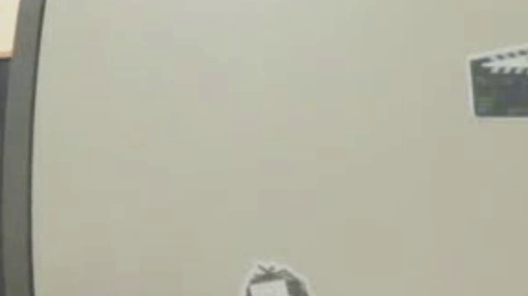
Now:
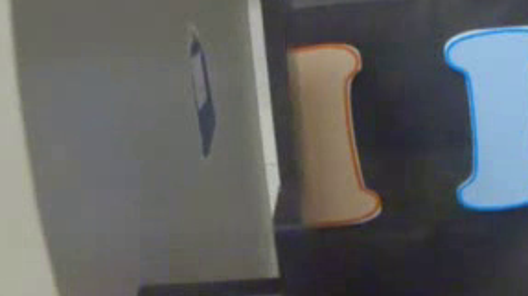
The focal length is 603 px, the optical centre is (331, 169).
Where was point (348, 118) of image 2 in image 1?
hidden
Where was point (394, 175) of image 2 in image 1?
out of view
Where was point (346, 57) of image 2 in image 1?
hidden
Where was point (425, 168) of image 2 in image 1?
out of view
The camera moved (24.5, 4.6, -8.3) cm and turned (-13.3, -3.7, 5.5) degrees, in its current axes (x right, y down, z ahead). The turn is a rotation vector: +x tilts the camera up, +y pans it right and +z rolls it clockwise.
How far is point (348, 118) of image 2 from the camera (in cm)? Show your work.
Same point in image 1: hidden, so can't triangulate
Estimated depth ≈ 86.3 cm
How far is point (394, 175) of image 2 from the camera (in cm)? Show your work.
Same point in image 1: out of view, so can't triangulate
Estimated depth ≈ 88.5 cm
